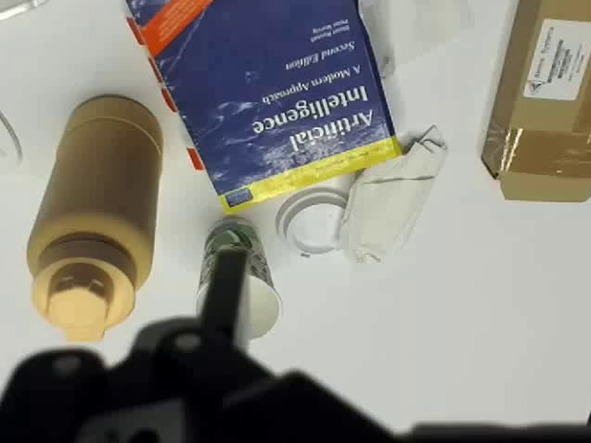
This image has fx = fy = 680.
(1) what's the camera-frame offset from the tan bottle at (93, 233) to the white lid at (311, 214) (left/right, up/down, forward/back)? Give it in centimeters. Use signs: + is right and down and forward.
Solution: [+15.8, -0.7, +25.4]
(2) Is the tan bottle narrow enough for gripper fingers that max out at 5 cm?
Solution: no
